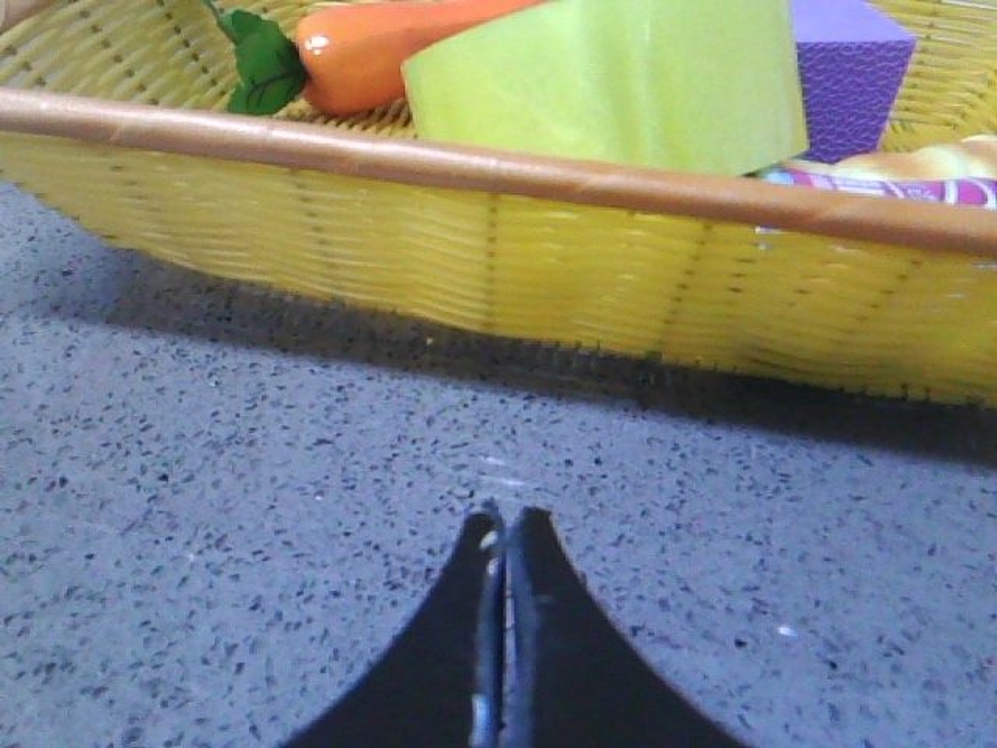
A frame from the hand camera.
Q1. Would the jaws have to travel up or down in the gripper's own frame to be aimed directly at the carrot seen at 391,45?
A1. up

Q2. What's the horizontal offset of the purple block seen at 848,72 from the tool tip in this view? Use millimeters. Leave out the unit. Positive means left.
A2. -129

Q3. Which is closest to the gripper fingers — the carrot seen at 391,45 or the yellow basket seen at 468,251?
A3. yellow basket

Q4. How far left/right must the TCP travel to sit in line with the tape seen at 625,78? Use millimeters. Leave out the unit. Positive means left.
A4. -29

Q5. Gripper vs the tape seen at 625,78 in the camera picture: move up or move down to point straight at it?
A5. up

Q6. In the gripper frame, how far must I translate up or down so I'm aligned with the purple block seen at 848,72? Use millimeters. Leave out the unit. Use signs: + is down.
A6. -70

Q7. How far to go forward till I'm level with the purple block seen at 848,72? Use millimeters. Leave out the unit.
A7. 203

